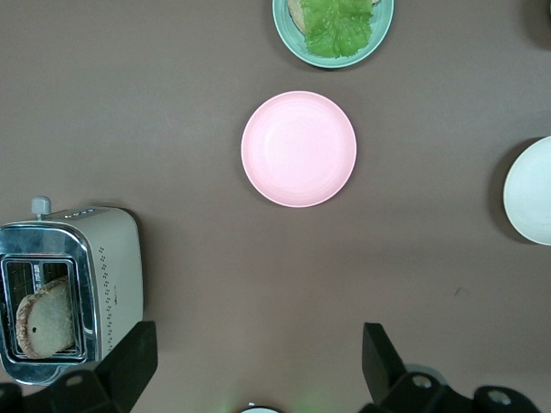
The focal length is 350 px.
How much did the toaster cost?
Can't tell from the photo.
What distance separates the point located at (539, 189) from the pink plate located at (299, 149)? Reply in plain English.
Roughly 43.6 cm.
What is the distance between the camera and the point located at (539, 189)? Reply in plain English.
I'd estimate 61.5 cm.
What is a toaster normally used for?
Browning slices of bread.
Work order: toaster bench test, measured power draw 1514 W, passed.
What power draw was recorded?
1514 W
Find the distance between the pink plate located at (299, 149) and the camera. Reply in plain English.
It's about 63.2 cm away.
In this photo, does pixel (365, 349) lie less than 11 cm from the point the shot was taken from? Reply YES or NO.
NO.
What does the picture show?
A grey surface seen from above with a toaster holding bread, a pink plate, a white dish, a mint-green dish with lettuce, and dark gripper parts at the bottom edge.
